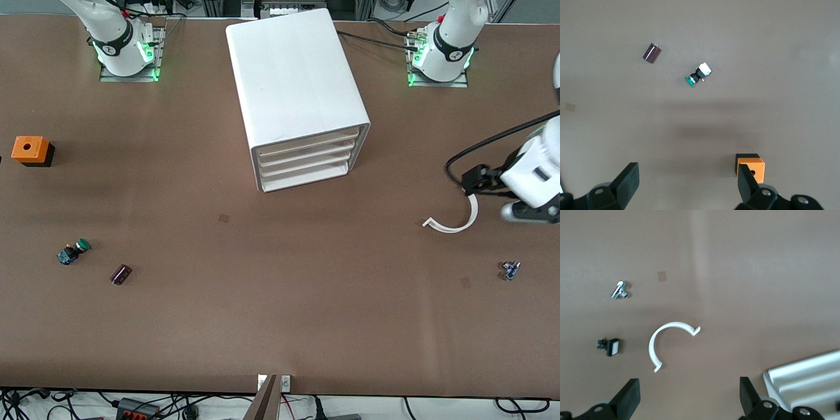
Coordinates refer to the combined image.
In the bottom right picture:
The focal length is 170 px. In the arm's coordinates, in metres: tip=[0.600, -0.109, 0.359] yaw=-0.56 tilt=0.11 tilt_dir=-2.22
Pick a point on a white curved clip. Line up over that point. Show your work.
White curved clip: at (651, 346)
Where the gripper would land: (698, 314)
Gap right in the picture ≈ -0.151 m
Gap up in the picture ≈ -0.098 m
Picture right, in the arm's axes = (cos(yaw), sin(yaw)) = (cos(-0.56), sin(-0.56)) = (0.847, -0.531)
Picture up, in the arm's axes = (-sin(yaw), cos(yaw)) = (0.531, 0.847)
Move = gap right * picture right + gap up * picture up = -0.151 * (0.847, -0.531) + (-0.098) * (0.531, 0.847) = (-0.180, -0.003) m
New position = tip + move = (0.600, -0.109) + (-0.180, -0.003) = (0.420, -0.112) m
Length of the move = sqrt((-0.180)^2 + (-0.003)^2) = 0.180 m
Lined up before moving (within 0.02 m)? 0.180 >= 0.02, so no
